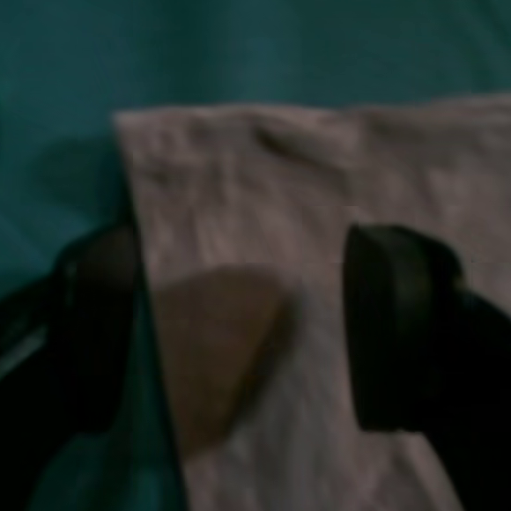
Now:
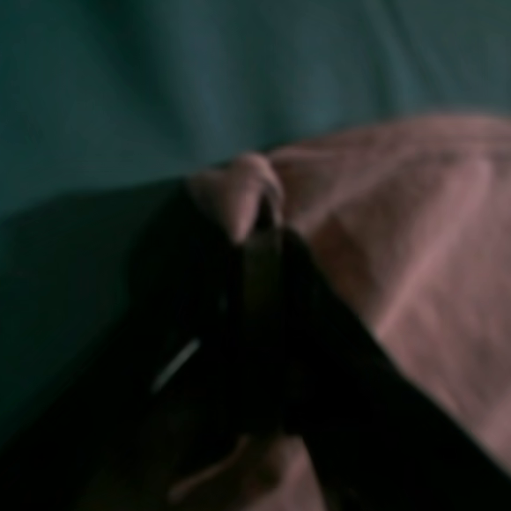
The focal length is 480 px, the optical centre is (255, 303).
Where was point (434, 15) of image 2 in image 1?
out of view
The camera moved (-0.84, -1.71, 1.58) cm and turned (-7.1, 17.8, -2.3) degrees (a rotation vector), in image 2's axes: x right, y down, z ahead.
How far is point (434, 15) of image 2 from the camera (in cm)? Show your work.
In image 1: out of view, so can't triangulate
Depth by eye ≈ 13.0 cm
